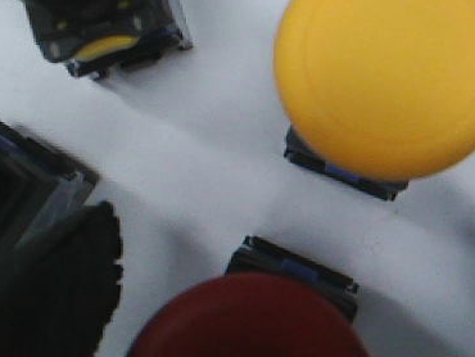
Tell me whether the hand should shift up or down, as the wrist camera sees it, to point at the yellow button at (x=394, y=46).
I'd say up.
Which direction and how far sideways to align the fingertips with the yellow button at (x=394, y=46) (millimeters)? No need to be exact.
For the yellow button at (x=394, y=46): 11 millimeters to the right.
